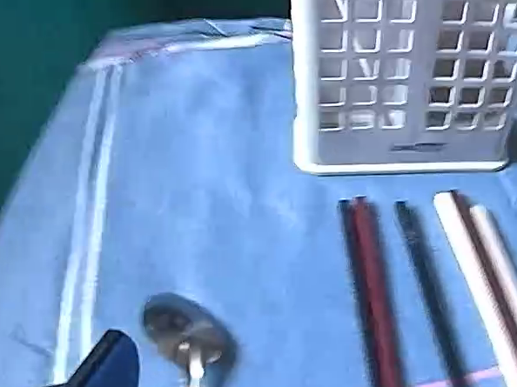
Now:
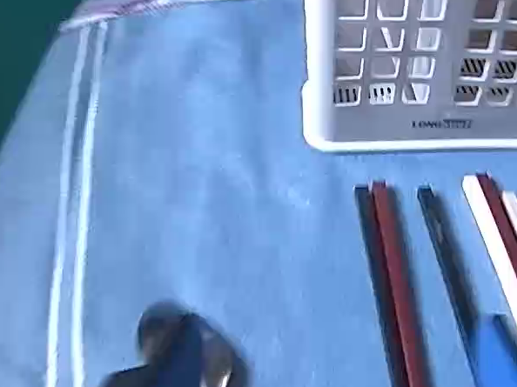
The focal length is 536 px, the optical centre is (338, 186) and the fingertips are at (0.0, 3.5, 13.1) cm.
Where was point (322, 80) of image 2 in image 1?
[309, 108]
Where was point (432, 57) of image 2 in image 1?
[403, 85]
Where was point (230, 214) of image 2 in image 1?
[226, 225]
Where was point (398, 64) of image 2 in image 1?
[374, 92]
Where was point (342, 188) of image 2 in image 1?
[327, 202]
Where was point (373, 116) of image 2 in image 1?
[355, 141]
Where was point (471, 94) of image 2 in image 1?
[441, 119]
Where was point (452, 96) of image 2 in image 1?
[423, 121]
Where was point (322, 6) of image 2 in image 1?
[307, 42]
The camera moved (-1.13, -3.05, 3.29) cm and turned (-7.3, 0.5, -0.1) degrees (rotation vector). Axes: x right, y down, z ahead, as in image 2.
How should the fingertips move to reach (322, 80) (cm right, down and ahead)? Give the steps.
Match in image 1: (309, 108)
Lens distortion: small
Without the rotation = (309, 108) rotated by (7.3, -0.5, 0.1) degrees = (304, 36)
Shift in y = 36 − 80 = -44 px
Pixels from centre = 36 − 186 = -150 px
Depth = (focal length × move down − pixels from centre × move ahead) ÷ shift = (536 × (-3.05) − (-150) × 3.29) ÷ (-44) = (-1634.8 − (-493.5)) ÷ (-44) = -1141.3 ÷ (-44) = 25.9 cm
Right of the camera = (x − centre x) × depth ÷ focal length = (322 − 338) × 25.9 ÷ 536 = -0.8 cm
Down from the camera = (y − centre y) × depth ÷ focal length = (80 − 186) × 25.9 ÷ 536 = -5.1 cm
Offset = (right, down, depth) − fingertips = (-0.8, -5.1, 25.9) − (0.0, 3.5, 13.1) = (-0.8, -8.6, 12.8) cm
Between the fingers? no
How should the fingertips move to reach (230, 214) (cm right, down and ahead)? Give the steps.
Match in image 1: (226, 225)
Lens distortion: small
Without the rotation = (226, 225) rotated by (7.3, -0.5, 0.1) degrees = (221, 156)
Shift in y = 156 − 214 = -58 px
Pixels from centre = 156 − 186 = -30 px
Depth = (focal length × move down − pixels from centre × move ahead) ÷ shift = (536 × (-3.05) − (-30) × 3.29) ÷ (-58) = (-1634.8 − (-98.7)) ÷ (-58) = -1536.1 ÷ (-58) = 26.5 cm
Right of the camera = (x − centre x) × depth ÷ focal length = (230 − 338) × 26.5 ÷ 536 = -5.3 cm
Down from the camera = (y − centre y) × depth ÷ focal length = (214 − 186) × 26.5 ÷ 536 = 1.4 cm
Offset = (right, down, depth) − fingertips = (-5.3, 1.4, 26.5) − (0.0, 3.5, 13.1) = (-5.3, -2.1, 13.4) cm
Between the fingers? no
